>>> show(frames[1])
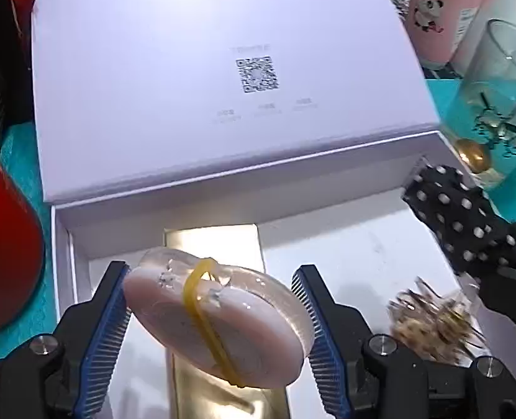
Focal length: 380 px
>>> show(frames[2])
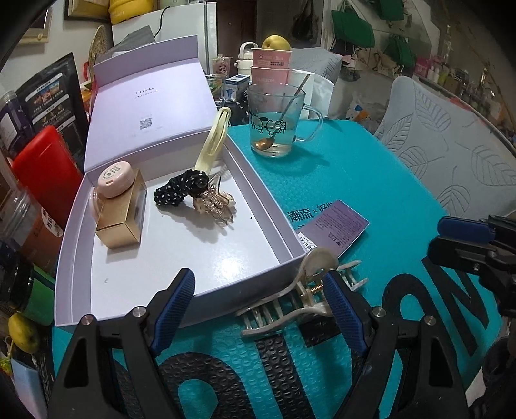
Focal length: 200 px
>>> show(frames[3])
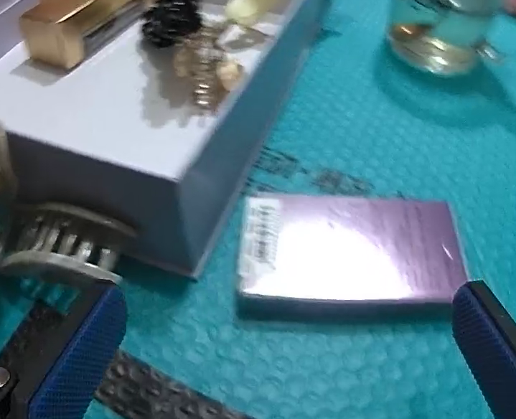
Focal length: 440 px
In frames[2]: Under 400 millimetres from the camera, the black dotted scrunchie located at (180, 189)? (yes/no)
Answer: yes
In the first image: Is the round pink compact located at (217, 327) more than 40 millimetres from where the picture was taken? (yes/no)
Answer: yes
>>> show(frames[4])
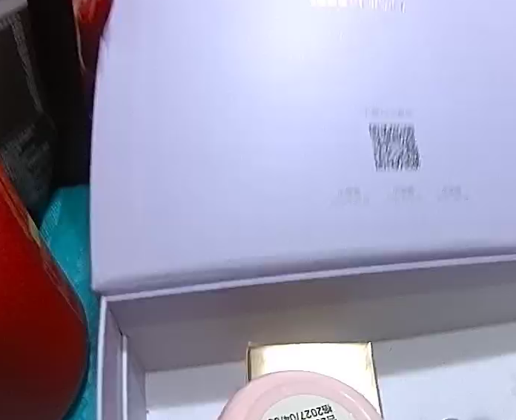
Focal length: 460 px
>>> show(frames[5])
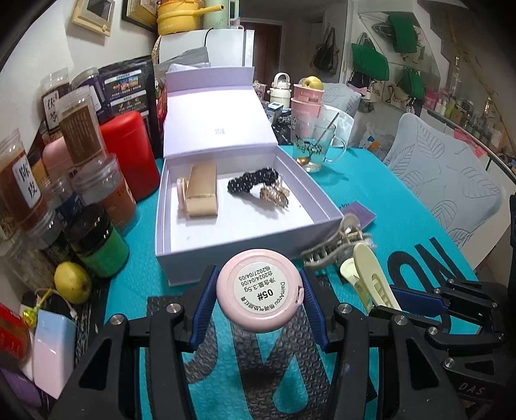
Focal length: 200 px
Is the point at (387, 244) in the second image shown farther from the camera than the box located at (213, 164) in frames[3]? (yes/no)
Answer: yes
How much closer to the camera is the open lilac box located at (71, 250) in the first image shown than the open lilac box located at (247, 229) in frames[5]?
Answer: 115 millimetres
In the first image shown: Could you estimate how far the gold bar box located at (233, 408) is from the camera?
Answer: 134 millimetres
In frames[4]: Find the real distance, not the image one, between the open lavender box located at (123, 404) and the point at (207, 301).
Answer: 46 millimetres
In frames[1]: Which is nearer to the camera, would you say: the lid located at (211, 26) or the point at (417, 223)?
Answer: the lid located at (211, 26)
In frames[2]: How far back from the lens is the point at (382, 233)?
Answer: 214 millimetres
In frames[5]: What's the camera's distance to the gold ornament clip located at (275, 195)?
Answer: 315 millimetres
